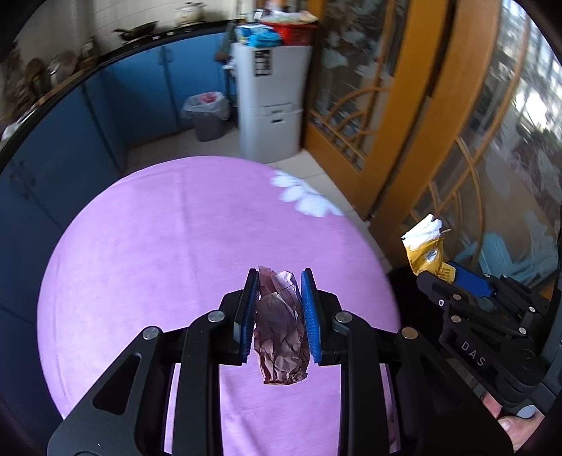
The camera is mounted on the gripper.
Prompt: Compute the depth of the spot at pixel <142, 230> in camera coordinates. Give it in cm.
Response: 25.5 centimeters.

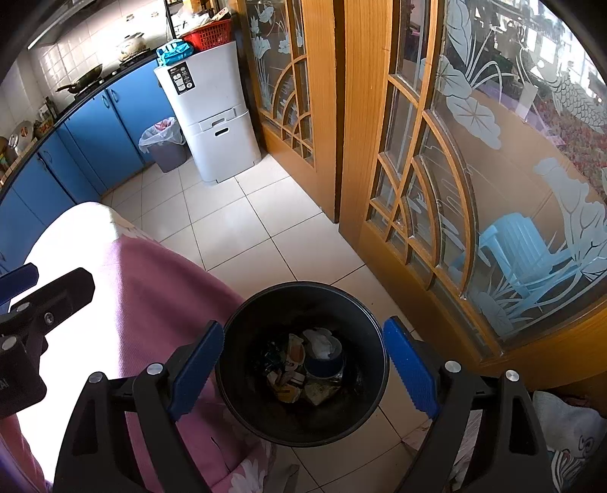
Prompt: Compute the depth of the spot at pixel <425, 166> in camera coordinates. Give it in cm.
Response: 38.0 centimeters.

